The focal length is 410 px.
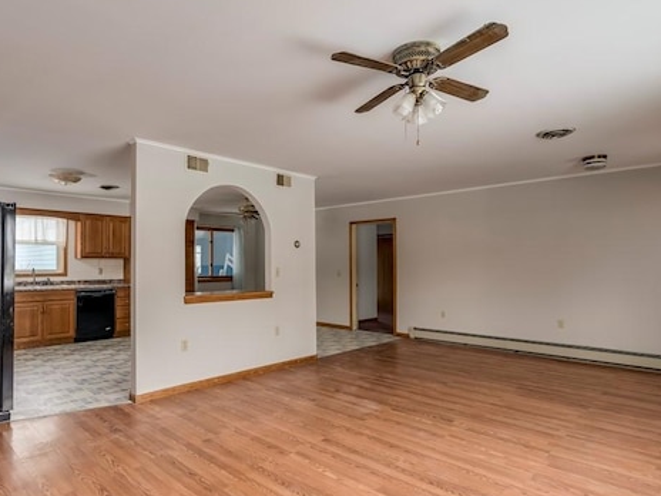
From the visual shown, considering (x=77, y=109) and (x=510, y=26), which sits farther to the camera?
(x=77, y=109)

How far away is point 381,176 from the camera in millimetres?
5546

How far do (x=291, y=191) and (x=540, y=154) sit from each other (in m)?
2.85

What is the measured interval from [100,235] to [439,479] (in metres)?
6.65

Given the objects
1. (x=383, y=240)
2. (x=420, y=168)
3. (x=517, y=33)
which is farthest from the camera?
(x=383, y=240)

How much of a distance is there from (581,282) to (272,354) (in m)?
4.15

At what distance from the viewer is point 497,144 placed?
4.22m

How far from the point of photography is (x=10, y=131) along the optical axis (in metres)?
3.42

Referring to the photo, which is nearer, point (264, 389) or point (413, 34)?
point (413, 34)

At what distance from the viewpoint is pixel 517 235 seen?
6198 mm

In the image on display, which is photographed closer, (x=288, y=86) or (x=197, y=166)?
(x=288, y=86)

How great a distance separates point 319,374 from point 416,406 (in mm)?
1394

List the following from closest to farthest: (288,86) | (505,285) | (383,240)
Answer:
1. (288,86)
2. (505,285)
3. (383,240)

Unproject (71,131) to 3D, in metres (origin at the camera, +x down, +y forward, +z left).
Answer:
(-1.00, 3.44, 2.24)

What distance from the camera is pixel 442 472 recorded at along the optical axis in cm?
251

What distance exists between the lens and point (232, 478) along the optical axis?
2.34 metres

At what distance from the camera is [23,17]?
1865mm

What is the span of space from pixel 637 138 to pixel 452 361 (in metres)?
3.11

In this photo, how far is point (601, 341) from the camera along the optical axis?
18.0ft

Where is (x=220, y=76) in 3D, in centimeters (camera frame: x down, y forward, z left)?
(-105, 253, 68)

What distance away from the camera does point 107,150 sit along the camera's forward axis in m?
4.05

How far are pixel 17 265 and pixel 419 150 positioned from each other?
636 cm

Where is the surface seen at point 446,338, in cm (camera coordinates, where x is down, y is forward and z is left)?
(147, 672, -185)
